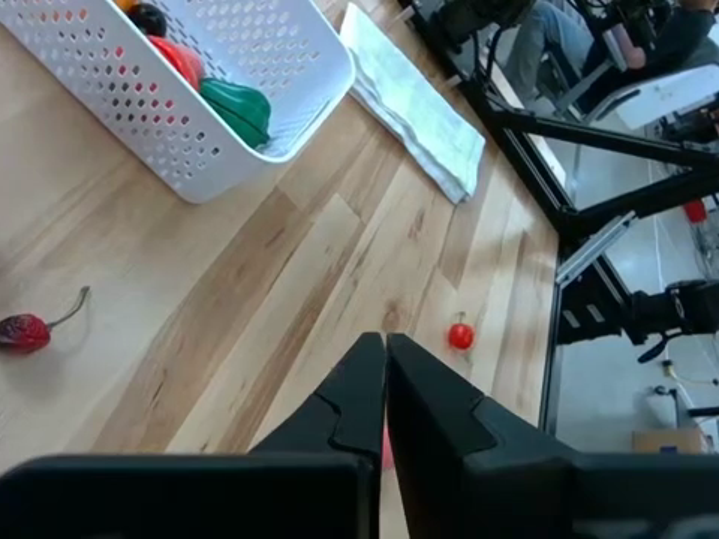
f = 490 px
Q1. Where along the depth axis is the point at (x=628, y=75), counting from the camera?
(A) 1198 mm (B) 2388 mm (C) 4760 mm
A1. B

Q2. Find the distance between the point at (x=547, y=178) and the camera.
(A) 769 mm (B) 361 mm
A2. A

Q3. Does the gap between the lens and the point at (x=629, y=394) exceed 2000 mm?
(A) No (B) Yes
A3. B

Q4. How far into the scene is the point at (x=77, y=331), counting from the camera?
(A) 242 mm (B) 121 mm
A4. A

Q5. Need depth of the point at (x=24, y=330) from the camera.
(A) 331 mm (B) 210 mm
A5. B

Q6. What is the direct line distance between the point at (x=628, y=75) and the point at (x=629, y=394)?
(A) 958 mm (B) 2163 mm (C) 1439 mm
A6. B

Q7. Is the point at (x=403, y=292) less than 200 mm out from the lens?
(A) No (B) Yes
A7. A

